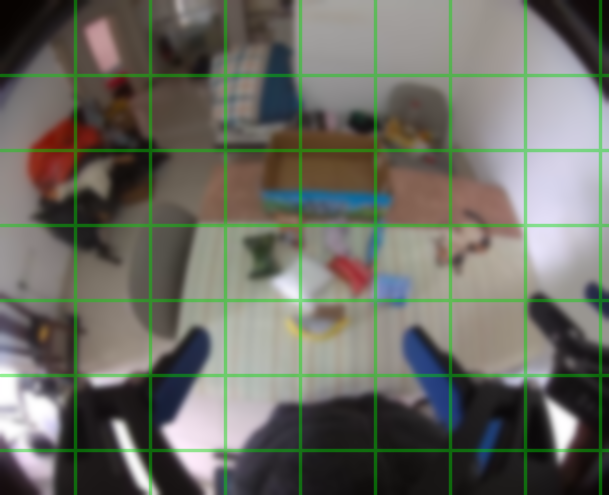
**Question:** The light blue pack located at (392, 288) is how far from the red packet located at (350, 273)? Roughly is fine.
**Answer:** 0.11 m

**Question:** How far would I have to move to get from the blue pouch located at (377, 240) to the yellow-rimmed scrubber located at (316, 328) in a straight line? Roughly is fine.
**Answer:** 0.28 m

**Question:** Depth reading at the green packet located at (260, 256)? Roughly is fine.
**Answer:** 0.56 m

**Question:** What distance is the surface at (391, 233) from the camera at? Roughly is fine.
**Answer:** 0.64 m

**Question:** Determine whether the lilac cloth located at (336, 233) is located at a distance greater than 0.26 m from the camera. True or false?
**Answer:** True

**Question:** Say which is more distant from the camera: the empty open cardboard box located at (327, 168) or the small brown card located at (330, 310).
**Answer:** The empty open cardboard box

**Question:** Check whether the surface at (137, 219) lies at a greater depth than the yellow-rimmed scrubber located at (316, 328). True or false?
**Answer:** True

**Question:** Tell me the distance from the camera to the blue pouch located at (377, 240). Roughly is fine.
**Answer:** 0.61 m

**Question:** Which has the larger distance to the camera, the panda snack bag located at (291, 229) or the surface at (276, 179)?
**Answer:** The surface at (276, 179)

